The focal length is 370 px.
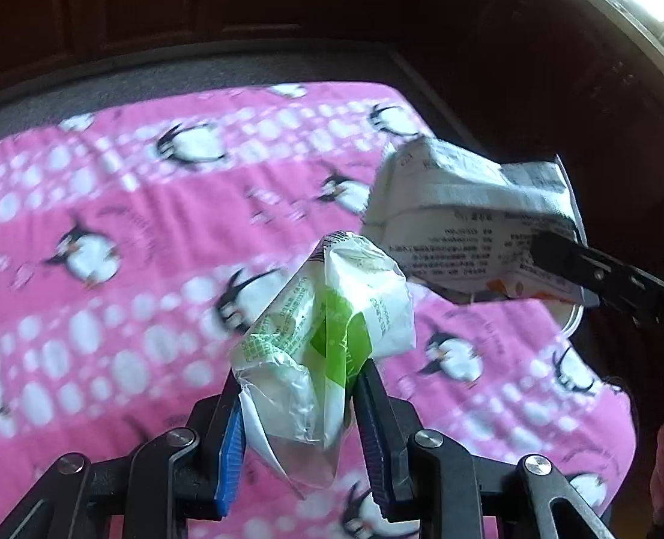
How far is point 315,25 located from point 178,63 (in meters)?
0.52

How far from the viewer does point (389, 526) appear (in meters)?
0.17

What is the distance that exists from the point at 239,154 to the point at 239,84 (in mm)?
1011

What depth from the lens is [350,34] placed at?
1.29 m

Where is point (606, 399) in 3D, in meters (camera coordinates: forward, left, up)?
(0.241, -0.241, -0.108)

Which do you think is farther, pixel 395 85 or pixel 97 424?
pixel 395 85

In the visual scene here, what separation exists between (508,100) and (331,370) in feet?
4.23

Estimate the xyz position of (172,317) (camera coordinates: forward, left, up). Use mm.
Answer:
(195, 90, -27)

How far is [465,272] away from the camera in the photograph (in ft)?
0.56

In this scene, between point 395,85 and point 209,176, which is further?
point 395,85

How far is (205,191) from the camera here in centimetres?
24.0

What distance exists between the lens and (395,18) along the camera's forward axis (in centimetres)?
128.2

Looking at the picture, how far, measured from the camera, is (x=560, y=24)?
30.52 inches

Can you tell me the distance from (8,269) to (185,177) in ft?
0.46

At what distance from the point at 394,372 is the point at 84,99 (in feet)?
3.91

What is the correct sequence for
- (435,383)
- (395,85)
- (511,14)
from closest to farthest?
1. (435,383)
2. (511,14)
3. (395,85)

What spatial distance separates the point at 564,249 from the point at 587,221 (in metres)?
1.08

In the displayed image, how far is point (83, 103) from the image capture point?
2.850 ft

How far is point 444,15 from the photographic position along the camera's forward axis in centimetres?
112.3

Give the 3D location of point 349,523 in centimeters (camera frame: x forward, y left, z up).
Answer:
(17.0, -1.2, -14.0)

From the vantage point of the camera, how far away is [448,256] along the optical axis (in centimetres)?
16.4

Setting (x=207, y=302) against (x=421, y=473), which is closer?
(x=421, y=473)

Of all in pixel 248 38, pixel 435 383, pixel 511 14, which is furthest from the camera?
pixel 248 38
